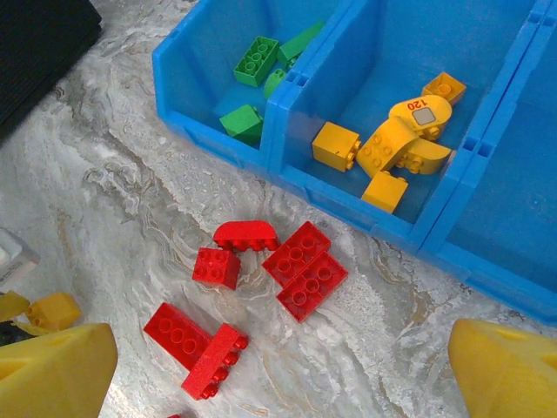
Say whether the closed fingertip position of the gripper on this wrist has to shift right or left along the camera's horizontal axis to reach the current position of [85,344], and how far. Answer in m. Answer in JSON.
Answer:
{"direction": "left", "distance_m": 0.048}

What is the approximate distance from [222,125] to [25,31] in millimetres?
293

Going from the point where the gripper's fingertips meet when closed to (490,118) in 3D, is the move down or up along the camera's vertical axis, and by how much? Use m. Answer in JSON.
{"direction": "up", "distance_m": 0.102}

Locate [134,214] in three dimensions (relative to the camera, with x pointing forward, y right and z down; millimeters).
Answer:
(399, -171, 6)

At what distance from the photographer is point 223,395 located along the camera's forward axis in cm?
30.8

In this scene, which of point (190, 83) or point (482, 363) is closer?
point (482, 363)

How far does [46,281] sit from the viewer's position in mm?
383

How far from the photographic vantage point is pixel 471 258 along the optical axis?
0.27 meters

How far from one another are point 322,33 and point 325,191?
0.14 meters

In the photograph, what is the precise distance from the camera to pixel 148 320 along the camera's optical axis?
347 mm

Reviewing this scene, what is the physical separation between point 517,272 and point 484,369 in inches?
11.09

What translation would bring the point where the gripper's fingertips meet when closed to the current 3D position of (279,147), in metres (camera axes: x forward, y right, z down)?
(0.211, -0.001, -0.091)

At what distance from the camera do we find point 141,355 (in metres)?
0.33

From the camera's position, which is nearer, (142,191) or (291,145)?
(291,145)

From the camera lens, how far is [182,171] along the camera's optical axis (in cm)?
41.2

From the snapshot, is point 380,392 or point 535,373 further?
point 380,392

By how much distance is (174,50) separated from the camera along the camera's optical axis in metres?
0.34

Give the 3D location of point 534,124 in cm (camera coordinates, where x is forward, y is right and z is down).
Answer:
(35.6, 27.0, -8.9)

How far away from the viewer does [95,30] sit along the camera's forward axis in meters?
0.52

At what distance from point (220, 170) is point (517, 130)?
0.33m

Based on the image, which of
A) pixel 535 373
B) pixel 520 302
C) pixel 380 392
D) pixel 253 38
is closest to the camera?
pixel 535 373

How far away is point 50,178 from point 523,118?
22.49 inches

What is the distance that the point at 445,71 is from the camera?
38.6 cm

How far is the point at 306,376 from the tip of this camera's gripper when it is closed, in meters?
0.24

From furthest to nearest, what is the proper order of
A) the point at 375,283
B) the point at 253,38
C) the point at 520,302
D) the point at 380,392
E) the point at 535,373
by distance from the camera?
the point at 253,38 → the point at 375,283 → the point at 380,392 → the point at 520,302 → the point at 535,373

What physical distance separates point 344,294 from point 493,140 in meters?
0.18

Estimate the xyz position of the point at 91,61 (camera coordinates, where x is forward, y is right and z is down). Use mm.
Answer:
(519, -290, -228)
